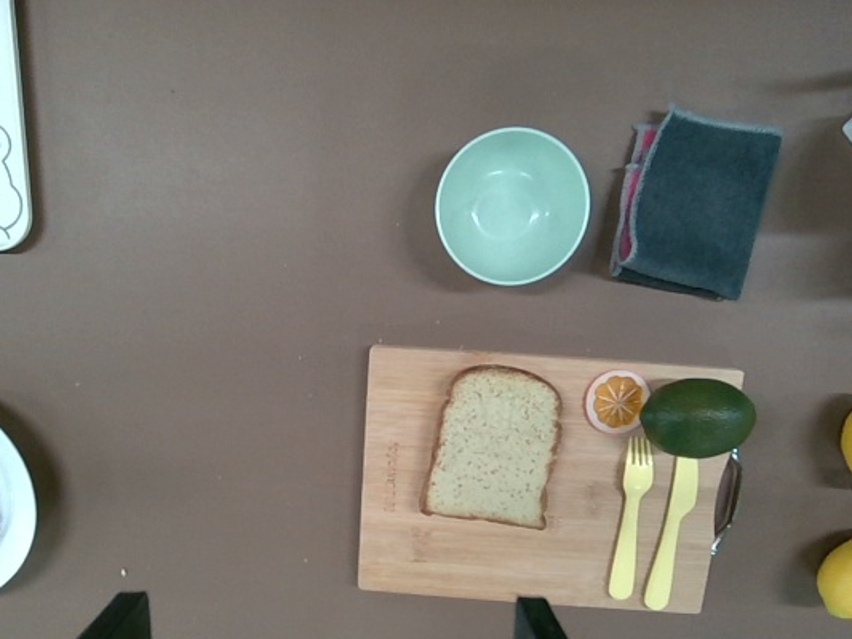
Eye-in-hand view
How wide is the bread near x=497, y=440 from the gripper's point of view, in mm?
106 mm
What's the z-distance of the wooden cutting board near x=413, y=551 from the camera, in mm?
595 mm
